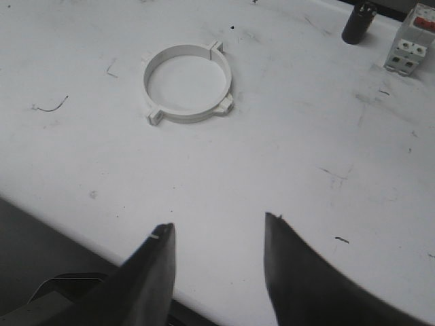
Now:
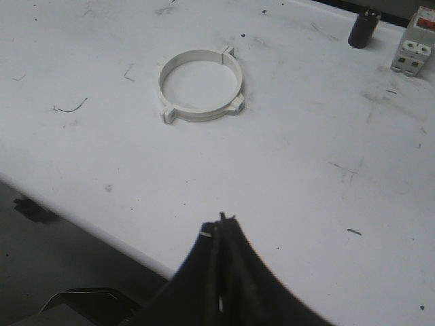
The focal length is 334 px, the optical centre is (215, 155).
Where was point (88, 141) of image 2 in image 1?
[69, 144]
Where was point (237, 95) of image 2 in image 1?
[226, 95]
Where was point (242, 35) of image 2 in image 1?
[232, 28]
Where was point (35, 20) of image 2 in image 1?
[10, 7]
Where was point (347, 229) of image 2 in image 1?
[335, 237]
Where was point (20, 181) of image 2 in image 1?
[0, 187]
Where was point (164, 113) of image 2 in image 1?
[149, 115]
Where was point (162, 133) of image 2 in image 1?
[147, 135]
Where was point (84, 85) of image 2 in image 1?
[65, 82]
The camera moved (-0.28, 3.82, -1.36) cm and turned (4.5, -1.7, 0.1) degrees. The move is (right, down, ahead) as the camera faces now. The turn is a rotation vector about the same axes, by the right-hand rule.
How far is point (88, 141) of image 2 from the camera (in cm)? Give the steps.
In image 1: (69, 144)
Lens distortion: small
Corrected for the turn = (69, 144) rotated by (-4.5, 1.7, -0.1) degrees = (81, 170)
Shift in y = 170 - 141 = 29 px
Pixels from centre = 170 - 155 = 15 px
Depth = (focal length * move down - pixels from centre * move ahead) / shift = (334 * 3.82 - 15 * (-1.36)) / 29 = (1275.88 - (-20.4)) / 29 = 1296.28 / 29 = 44.7 cm
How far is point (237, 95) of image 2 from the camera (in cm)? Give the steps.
In image 1: (226, 95)
Lens distortion: small
Corrected for the turn = (226, 95) rotated by (-4.5, 1.7, -0.1) degrees = (236, 122)
Shift in y = 122 - 95 = 27 px
Pixels from centre = 122 - 155 = -33 px
Depth = (focal length * move down - pixels from centre * move ahead) / shift = (334 * 3.82 - (-33) * (-1.36)) / 27 = (1275.88 - 44.88) / 27 = 1231 / 27 = 45.6 cm
